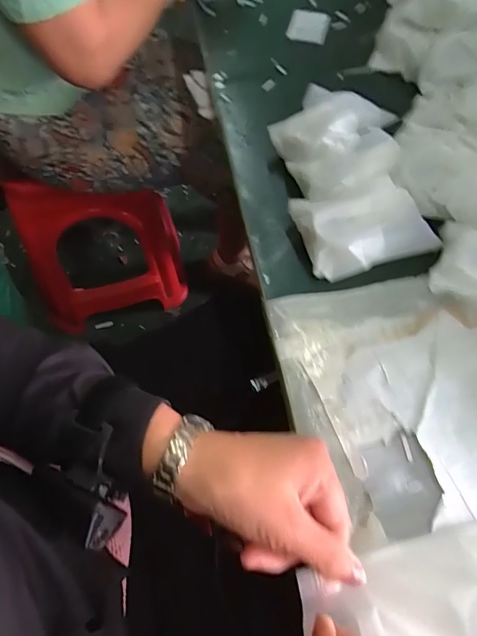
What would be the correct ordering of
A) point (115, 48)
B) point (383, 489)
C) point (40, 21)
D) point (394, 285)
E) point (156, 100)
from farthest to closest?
1. point (156, 100)
2. point (115, 48)
3. point (40, 21)
4. point (394, 285)
5. point (383, 489)

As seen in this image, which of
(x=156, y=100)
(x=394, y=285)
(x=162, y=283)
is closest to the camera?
(x=394, y=285)

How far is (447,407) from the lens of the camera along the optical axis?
0.36 metres

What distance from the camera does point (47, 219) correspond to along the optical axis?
2.839 ft

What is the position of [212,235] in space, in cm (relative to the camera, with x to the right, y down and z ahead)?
(-8.3, -26.5, 141.6)

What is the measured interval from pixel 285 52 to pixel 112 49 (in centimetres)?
22.0

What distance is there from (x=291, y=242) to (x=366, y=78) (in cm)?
27.6

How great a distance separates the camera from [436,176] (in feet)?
1.38

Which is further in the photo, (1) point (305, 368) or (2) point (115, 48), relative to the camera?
(2) point (115, 48)

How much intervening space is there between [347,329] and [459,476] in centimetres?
14.1

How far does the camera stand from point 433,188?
1.375 feet

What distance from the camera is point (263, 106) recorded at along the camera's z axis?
53.6 centimetres

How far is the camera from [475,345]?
38.6cm

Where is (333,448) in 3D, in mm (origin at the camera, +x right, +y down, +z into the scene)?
(73, 100, 338)

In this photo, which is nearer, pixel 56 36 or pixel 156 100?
pixel 56 36

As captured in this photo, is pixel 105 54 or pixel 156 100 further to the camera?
pixel 156 100

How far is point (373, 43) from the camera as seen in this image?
0.58m

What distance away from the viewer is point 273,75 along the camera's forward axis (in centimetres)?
55.8

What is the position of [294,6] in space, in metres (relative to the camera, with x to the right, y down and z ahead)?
(0.080, -0.447, 0.637)

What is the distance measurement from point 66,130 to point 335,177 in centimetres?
46.9

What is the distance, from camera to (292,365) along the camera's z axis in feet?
1.22

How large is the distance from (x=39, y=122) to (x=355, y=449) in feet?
2.09

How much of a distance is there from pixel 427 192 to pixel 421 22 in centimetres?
27.0
